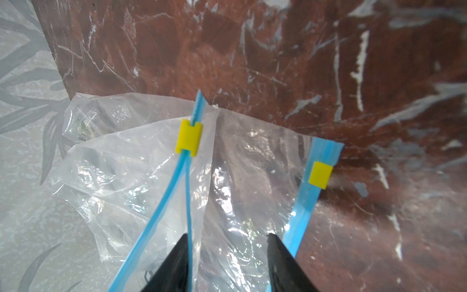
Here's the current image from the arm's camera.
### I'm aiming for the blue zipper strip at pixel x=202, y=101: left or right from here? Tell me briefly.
Looks like left.

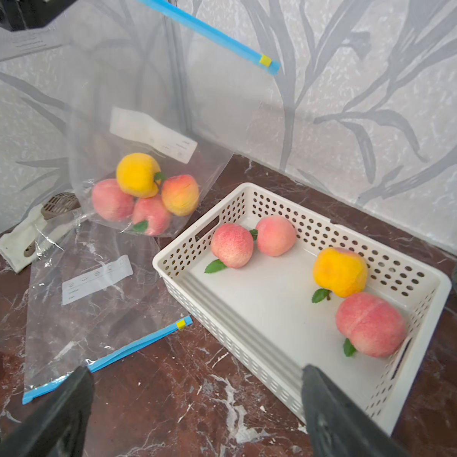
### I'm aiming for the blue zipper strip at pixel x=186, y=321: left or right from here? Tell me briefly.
Looks like left.

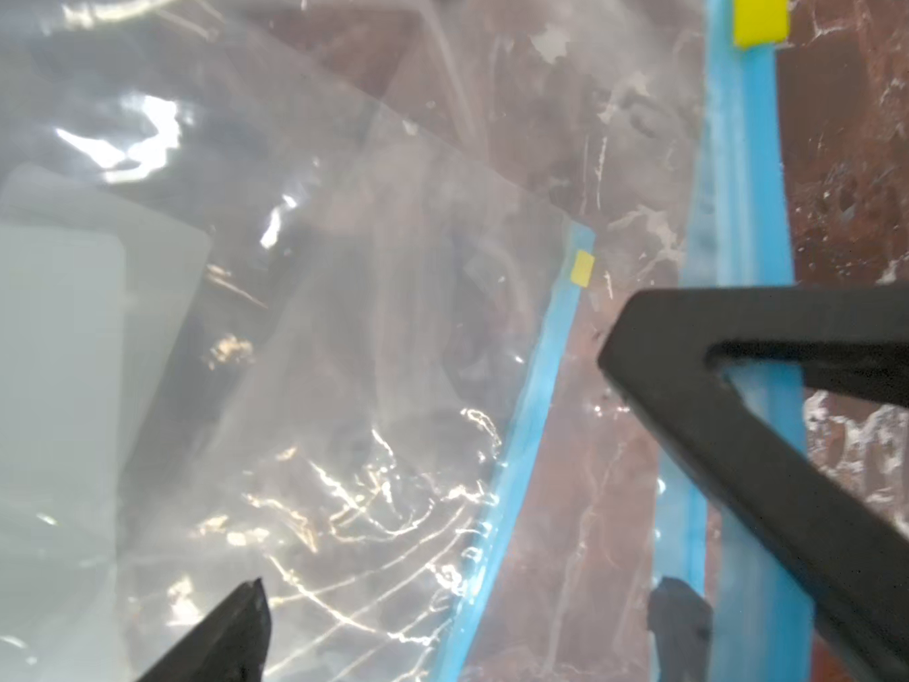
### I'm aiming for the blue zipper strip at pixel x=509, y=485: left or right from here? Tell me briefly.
Looks like right.

